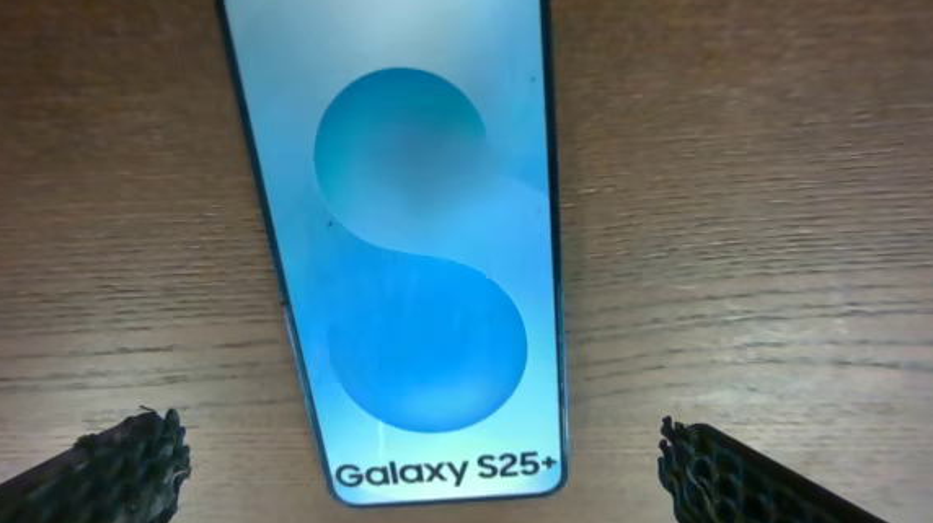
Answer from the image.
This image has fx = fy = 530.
The phone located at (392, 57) — how much sideways and how much up or down to line up?
1) left by 0.4 in, up by 2.4 in
2) left by 0.4 in, down by 2.4 in

1

Please estimate how far the phone lies ahead of the gripper tips along its pointing axis.
1) 4.6 in
2) 17.9 in
3) 2.4 in
4) 9.1 in

3

